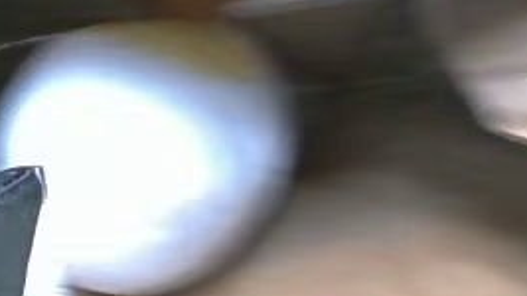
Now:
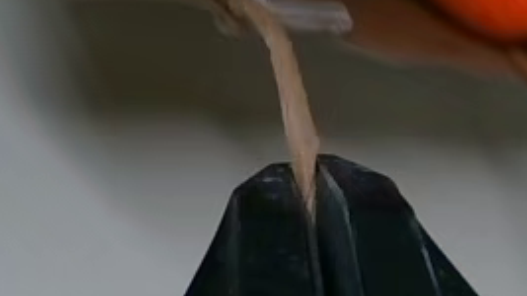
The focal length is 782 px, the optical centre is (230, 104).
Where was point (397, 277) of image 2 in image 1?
on the gripper
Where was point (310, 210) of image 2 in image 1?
on the gripper
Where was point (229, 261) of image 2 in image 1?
on the gripper
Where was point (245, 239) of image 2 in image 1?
on the gripper
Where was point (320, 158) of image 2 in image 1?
on the gripper
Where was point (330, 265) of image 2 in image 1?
on the gripper
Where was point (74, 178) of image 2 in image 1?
out of view
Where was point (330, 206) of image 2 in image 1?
on the gripper
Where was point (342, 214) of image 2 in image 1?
on the gripper
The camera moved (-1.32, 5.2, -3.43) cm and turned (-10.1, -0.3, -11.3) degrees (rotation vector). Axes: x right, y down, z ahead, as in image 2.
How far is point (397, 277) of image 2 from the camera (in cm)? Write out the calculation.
Match in image 1: it moves with the camera, so can't triangulate
Estimated depth ≈ 6.9 cm
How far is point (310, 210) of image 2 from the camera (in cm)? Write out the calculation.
Match in image 1: it moves with the camera, so can't triangulate
Estimated depth ≈ 8.0 cm
